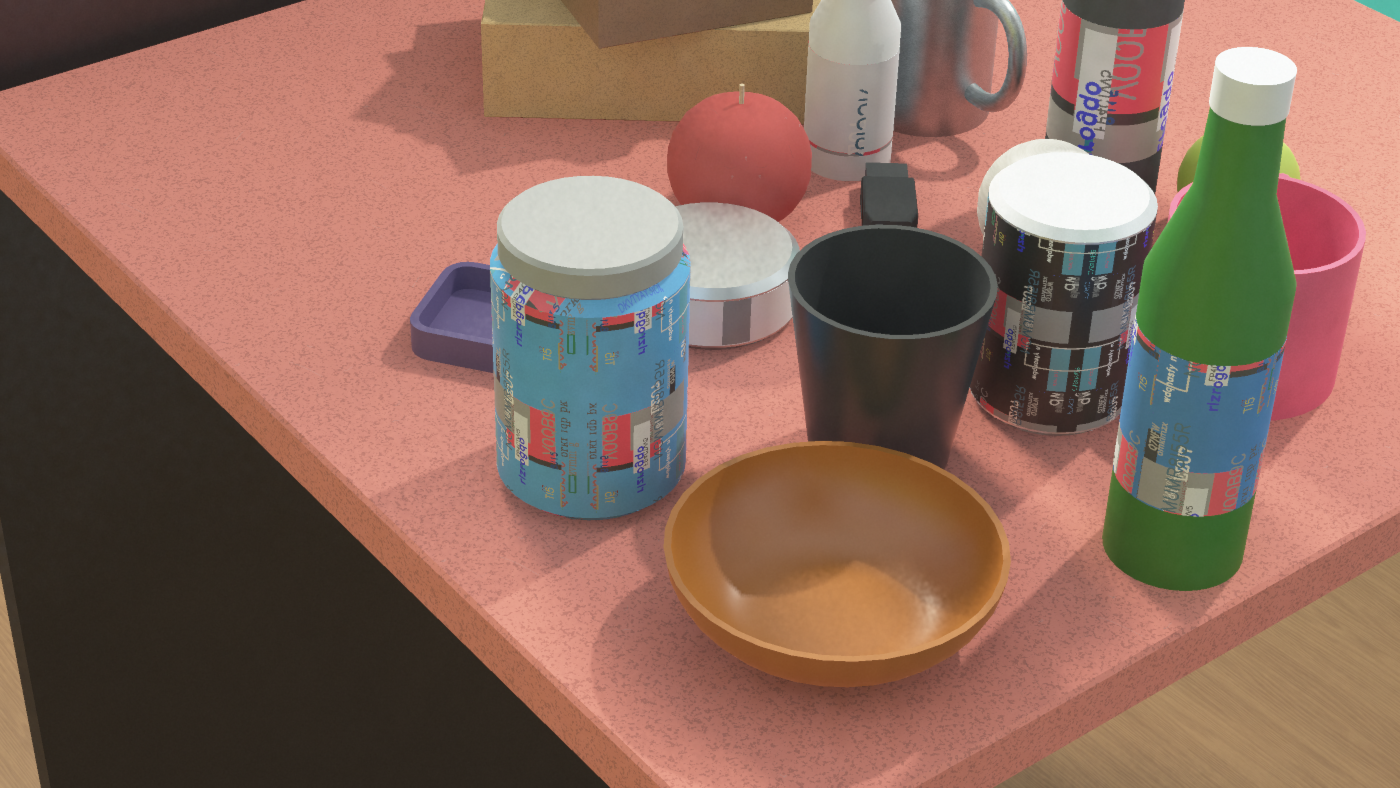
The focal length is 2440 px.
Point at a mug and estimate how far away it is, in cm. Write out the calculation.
Position in the image: (954, 64)
Opposite edges: (898, 68), (1025, 68)
Apparent size = 1025 − 898 = 127 px
Real size ≈ 7.1 cm
Depth = focal length × real size / apparent size = 2440 × 7.1 / 127 = 136.4 cm
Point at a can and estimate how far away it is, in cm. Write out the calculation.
Position in the image: (1062, 290)
Opposite edges: (1037, 433), (1080, 154)
Apparent size = √((1080 − 1037)² + (433 − 154)²) = 282 px
Real size ≈ 12.7 cm
Depth = focal length × real size / apparent size = 2440 × 12.7 / 282 = 109.9 cm
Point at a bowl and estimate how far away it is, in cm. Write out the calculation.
Position in the image: (836, 561)
Opposite edges: (667, 564), (1009, 564)
Apparent size = 1009 − 667 = 342 px
Real size ≈ 13.7 cm
Depth = focal length × real size / apparent size = 2440 × 13.7 / 342 = 97.7 cm
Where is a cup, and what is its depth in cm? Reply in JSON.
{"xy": [885, 370], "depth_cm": 101.8}
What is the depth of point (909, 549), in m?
1.02
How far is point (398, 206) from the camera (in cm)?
125.6
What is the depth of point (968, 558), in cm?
100.3
